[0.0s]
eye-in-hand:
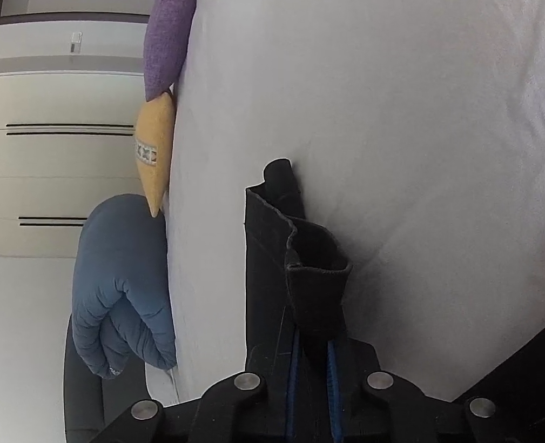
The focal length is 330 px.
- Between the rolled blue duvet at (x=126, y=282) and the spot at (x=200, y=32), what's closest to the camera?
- The spot at (x=200, y=32).
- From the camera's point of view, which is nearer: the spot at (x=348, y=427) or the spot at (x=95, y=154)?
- The spot at (x=348, y=427).
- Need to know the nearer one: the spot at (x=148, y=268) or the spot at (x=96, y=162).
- The spot at (x=148, y=268).
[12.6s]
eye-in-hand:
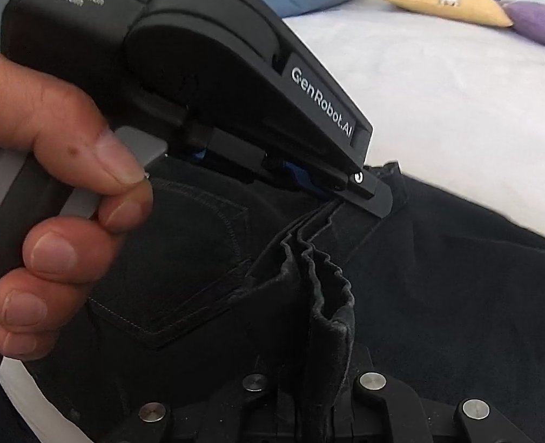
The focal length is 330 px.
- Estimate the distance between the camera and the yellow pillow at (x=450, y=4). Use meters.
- 0.906 m.
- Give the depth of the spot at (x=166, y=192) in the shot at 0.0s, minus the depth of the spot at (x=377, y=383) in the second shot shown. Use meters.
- 1.035 m.
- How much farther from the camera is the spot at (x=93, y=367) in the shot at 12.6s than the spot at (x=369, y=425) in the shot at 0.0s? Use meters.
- 0.114 m.
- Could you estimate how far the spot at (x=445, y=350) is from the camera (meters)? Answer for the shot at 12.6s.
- 0.153 m.
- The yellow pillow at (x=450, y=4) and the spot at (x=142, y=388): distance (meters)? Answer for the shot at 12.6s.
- 1.373 m.
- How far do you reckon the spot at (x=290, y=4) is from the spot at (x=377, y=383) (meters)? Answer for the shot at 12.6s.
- 1.155 m.
